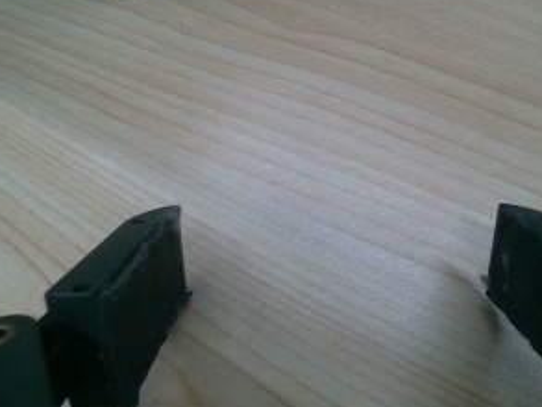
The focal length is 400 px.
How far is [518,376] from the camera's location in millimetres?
112

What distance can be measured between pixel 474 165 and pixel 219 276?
0.10 meters

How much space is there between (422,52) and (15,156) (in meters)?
0.17

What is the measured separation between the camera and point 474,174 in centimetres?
14.3

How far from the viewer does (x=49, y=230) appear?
0.14 meters

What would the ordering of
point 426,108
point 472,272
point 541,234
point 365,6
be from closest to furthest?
point 541,234 → point 472,272 → point 426,108 → point 365,6

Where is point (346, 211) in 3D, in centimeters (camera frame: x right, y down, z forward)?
(2.7, 0.3, 13.9)

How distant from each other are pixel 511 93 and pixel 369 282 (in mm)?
105

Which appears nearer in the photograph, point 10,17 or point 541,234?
point 541,234

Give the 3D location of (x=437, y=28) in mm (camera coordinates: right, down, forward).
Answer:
(77, -81, 179)

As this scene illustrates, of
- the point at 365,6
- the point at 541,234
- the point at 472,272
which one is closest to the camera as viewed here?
the point at 541,234

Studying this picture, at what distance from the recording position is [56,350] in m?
0.06

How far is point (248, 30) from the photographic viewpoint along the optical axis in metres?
0.18

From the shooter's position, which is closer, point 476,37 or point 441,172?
point 441,172

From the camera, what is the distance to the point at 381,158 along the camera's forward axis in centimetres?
14.8

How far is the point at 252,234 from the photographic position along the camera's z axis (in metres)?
0.14

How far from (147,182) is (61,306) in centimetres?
8.8

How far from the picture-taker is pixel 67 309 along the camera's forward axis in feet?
0.21

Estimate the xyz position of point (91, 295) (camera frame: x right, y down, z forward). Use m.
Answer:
(-0.027, 0.014, 0.064)

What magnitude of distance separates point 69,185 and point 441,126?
0.14 metres

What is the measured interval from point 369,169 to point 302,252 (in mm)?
41

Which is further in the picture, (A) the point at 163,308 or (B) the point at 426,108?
(B) the point at 426,108

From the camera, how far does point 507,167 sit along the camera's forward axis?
0.471 feet
